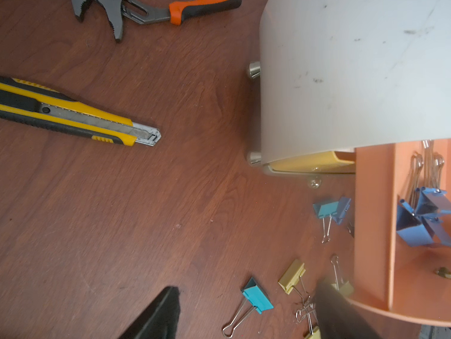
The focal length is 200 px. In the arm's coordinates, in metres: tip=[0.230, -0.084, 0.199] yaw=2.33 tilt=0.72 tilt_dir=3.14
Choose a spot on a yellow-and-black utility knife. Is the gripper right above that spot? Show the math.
Yellow-and-black utility knife: pixel (59, 113)
Spot straight below the gripper: (173, 222)
Gap right in the image ~ -0.108 m
Gap up in the image ~ 0.112 m
Image right, in the arm's axes = (cos(yaw), sin(yaw)) = (cos(2.33), sin(2.33)) = (-0.688, 0.725)
Image up, in the arm's axes = (-sin(yaw), cos(yaw)) = (-0.725, -0.688)
Move = gap right * image right + gap up * image up = -0.108 * (-0.688, 0.725) + 0.112 * (-0.725, -0.688) = (-0.007, -0.155) m
Target = tip + move = (0.230, -0.084) + (-0.007, -0.155) = (0.223, -0.239) m
Distance to move = sqrt((-0.007)**2 + (-0.155)**2) = 0.155 m
Lined up (within 0.02 m)? 0.155 >= 0.02, so no
